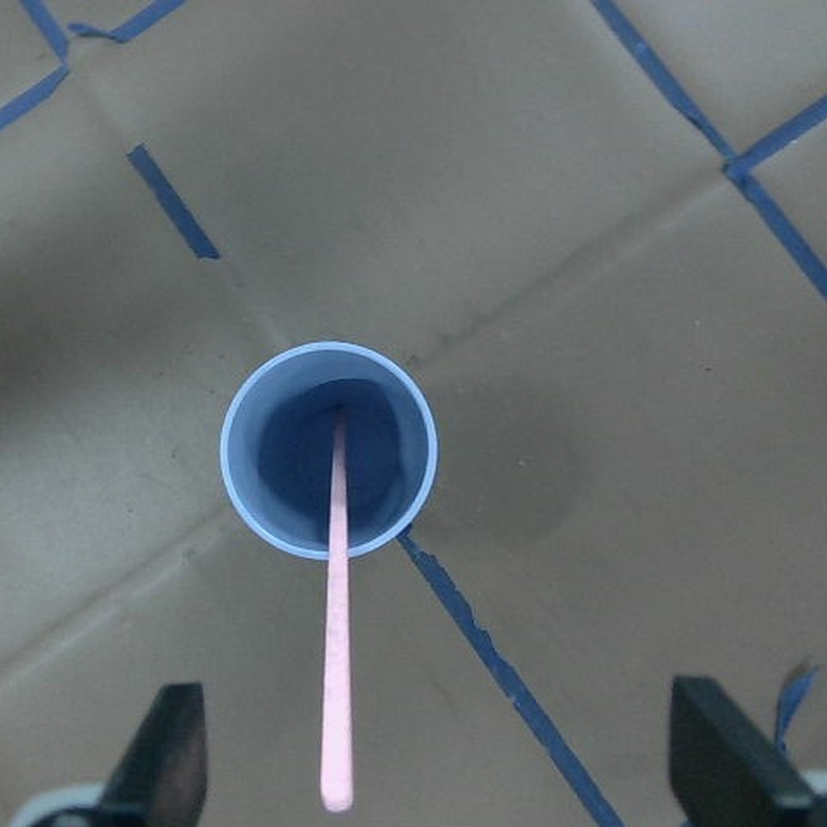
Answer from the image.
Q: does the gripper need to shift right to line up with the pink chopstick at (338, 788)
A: No
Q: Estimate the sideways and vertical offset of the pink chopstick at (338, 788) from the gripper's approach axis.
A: Left by 2.1 cm, down by 3.8 cm
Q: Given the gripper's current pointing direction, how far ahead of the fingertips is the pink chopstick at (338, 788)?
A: 3.6 cm
